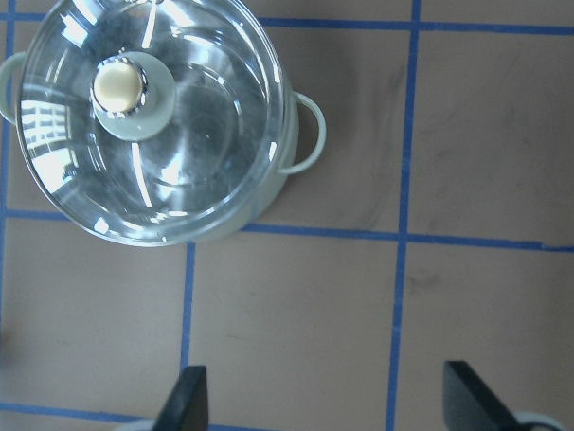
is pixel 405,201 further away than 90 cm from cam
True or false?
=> False.
